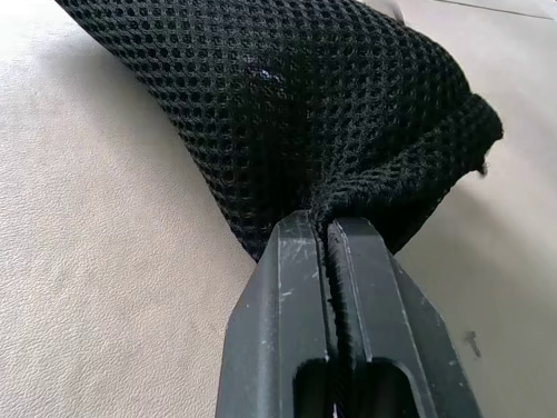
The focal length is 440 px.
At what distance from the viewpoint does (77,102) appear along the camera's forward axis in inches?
5.33

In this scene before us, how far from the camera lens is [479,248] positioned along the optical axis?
18.7 centimetres

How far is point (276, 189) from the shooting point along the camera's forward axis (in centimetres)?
11.3

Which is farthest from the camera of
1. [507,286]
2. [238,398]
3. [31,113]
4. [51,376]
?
[507,286]

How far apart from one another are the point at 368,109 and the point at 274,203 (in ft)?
0.11

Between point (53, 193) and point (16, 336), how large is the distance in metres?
0.04

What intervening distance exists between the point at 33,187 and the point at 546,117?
1.086 ft

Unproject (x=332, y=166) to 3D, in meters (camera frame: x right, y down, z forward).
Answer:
(0.014, -0.011, 0.110)

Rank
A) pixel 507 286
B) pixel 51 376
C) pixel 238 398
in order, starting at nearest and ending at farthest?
pixel 238 398, pixel 51 376, pixel 507 286

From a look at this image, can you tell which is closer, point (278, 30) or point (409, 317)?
point (409, 317)

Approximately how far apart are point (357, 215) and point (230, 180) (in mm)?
38

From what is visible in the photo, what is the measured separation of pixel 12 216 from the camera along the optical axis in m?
0.11

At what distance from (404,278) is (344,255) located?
10 mm

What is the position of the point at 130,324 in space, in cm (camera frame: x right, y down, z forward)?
(-3.5, 2.7, 10.4)

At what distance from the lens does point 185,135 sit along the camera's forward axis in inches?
4.78

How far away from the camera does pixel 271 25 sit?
123mm

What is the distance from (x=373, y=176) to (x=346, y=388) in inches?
2.09

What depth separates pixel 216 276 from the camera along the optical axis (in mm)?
118

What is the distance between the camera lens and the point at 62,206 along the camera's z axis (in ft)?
0.37

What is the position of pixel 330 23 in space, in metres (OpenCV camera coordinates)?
(0.015, -0.053, 0.124)

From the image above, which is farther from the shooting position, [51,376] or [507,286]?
[507,286]

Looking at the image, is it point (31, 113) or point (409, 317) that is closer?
point (409, 317)

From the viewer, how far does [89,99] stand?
0.452 feet
